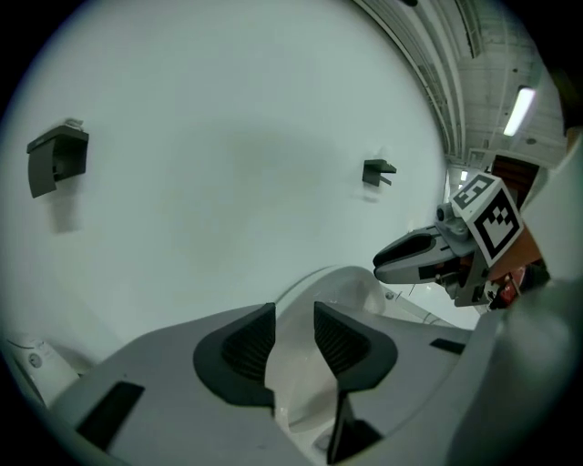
Guess how far the point at 363,203 is from the lens. (Unit: cm) Answer: 61 cm.
Guess how far the point at 184,136 is from the lens. (Unit: cm) Answer: 23 cm.
Guess how far the point at 263,312 is from the lens. (Unit: cm) Answer: 8 cm.
Guess how far the point at 243,196 is from the lens. (Unit: cm) Answer: 35 cm.
Guess how far the point at 384,245 is from the lens. (Unit: cm) Answer: 87 cm.
